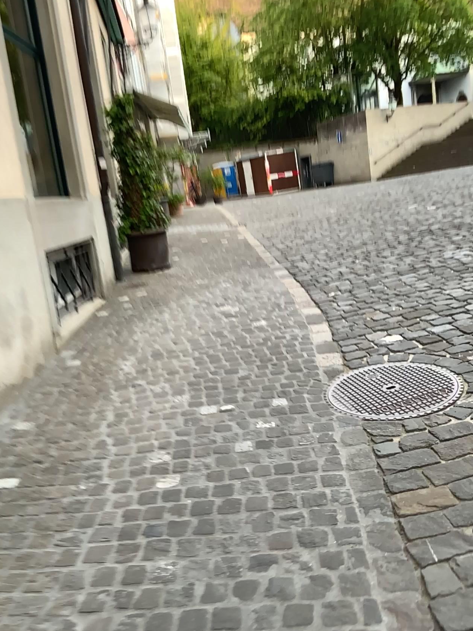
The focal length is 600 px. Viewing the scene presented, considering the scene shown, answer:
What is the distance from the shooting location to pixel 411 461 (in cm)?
253

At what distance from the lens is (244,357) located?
4.01 m

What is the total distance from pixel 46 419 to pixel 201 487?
1.25 metres

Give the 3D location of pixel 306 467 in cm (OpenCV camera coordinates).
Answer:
(30, 65, 260)

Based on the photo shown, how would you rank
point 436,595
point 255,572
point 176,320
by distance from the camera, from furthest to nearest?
1. point 176,320
2. point 255,572
3. point 436,595

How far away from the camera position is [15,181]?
3.98 metres

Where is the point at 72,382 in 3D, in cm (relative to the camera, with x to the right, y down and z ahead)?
(-105, 43, 390)

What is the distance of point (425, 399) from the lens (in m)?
3.06

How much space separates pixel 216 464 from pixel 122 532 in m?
0.54

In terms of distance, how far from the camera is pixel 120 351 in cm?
440

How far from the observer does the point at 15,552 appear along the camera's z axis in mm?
2293

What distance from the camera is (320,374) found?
362 centimetres

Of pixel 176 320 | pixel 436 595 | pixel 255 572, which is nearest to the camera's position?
pixel 436 595

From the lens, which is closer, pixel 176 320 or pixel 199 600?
pixel 199 600

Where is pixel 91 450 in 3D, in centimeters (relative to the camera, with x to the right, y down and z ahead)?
(-70, 66, 297)

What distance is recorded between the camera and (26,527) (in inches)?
95.8

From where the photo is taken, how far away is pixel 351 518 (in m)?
2.23

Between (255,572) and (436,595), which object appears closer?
(436,595)

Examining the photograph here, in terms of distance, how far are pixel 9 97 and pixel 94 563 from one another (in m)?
3.14

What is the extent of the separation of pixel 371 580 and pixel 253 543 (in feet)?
1.45

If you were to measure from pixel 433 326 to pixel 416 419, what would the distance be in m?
1.33

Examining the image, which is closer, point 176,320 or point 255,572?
point 255,572

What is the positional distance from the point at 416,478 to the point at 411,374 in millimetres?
1041
